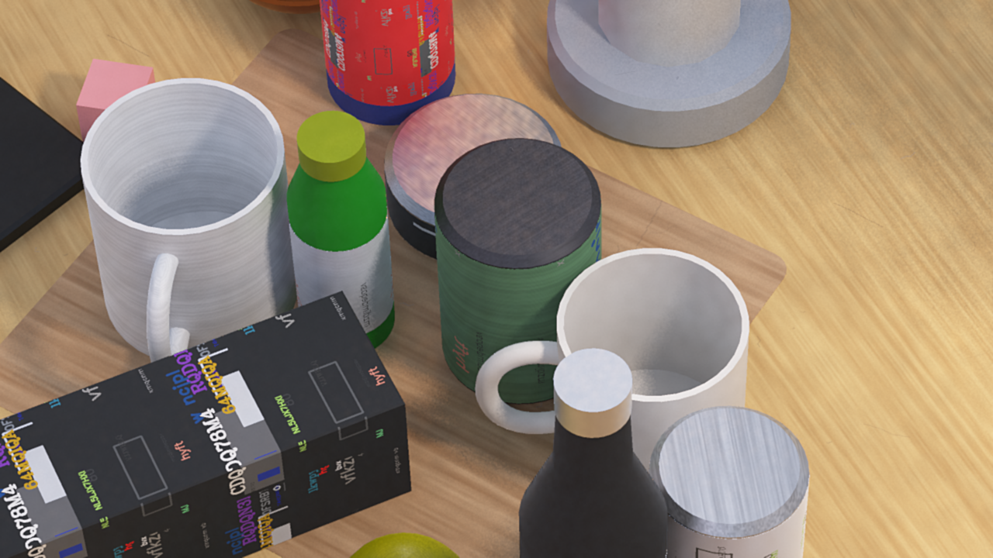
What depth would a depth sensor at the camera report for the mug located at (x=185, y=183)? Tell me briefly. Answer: From the viewpoint of this photo, the mug located at (x=185, y=183) is 1.68 meters away.
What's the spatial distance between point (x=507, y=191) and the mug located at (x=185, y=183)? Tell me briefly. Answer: As the crow flies, point (x=507, y=191) to the mug located at (x=185, y=183) is 0.19 meters.
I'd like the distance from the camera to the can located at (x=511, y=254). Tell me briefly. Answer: The can located at (x=511, y=254) is at a depth of 1.54 meters.
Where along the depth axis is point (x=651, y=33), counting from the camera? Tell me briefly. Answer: Along the camera's viewing axis, point (x=651, y=33) is 1.69 meters out.
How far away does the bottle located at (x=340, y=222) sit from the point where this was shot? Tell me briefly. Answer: Along the camera's viewing axis, the bottle located at (x=340, y=222) is 1.57 meters out.
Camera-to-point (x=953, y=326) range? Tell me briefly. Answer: From the lens, point (x=953, y=326) is about 1.65 meters away.
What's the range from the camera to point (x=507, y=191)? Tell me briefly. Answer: Seen from the camera, point (x=507, y=191) lies at a depth of 1.57 meters.
